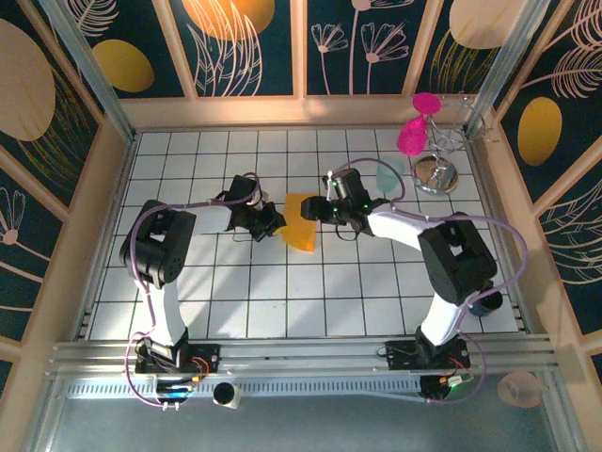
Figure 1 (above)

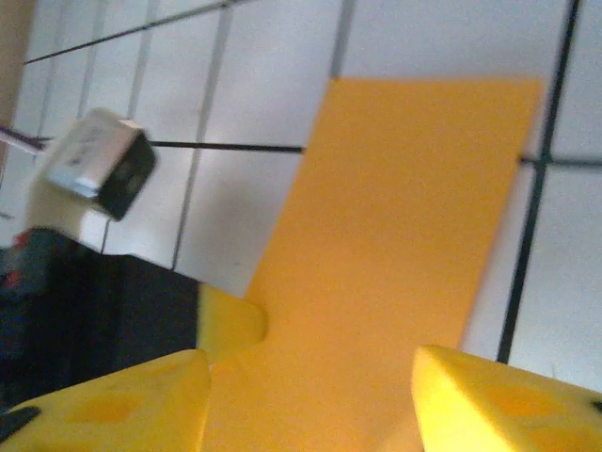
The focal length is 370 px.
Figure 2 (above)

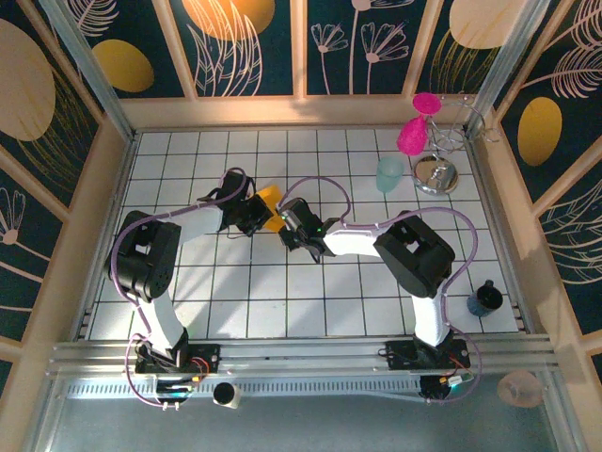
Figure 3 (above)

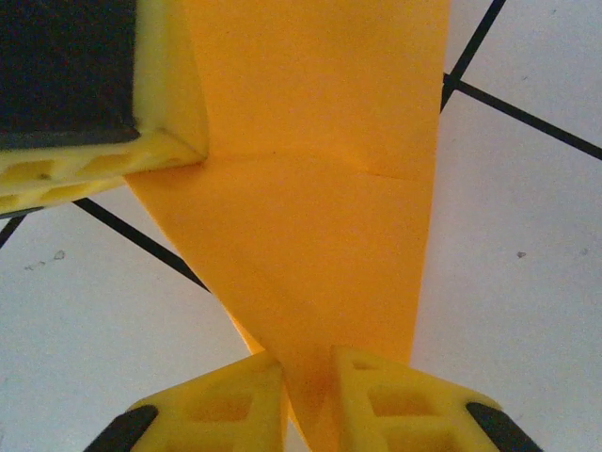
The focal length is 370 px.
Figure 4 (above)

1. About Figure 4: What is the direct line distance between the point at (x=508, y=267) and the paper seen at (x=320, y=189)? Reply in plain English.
Close to 2.4 inches.
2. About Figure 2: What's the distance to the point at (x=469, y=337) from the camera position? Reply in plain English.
Roughly 5.6 inches.
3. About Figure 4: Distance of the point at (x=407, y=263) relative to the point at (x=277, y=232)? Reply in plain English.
Roughly 1.6 inches in a straight line.
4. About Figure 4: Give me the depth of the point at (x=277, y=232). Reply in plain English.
Approximately 4.4 inches.
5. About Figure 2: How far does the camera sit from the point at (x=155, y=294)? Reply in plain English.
About 6.0 inches from the camera.
